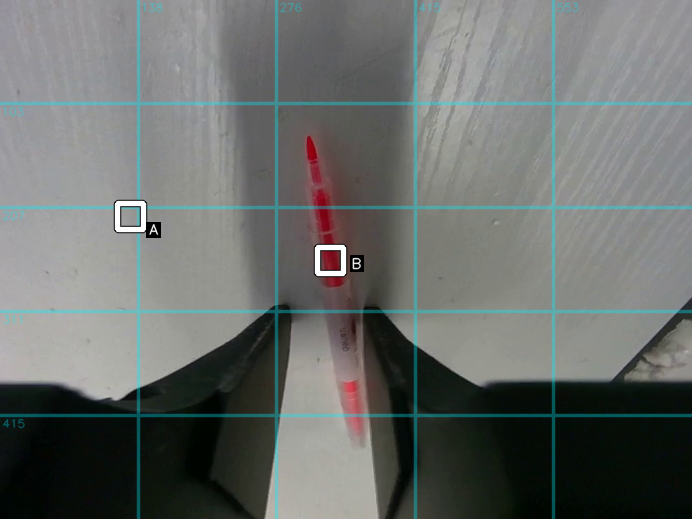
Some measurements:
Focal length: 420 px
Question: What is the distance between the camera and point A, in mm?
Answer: approx. 123 millimeters

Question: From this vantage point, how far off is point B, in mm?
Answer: approx. 130 millimeters

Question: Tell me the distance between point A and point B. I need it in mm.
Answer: approx. 60 millimeters

